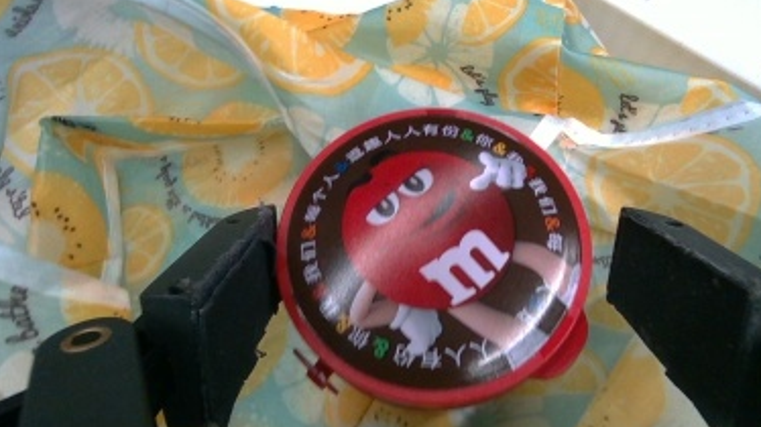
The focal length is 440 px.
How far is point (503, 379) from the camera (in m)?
0.078
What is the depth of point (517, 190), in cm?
9.3
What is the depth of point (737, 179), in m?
0.123
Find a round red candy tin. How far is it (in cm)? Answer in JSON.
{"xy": [434, 259], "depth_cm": 8.6}
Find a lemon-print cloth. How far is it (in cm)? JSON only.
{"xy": [165, 94], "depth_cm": 18.1}
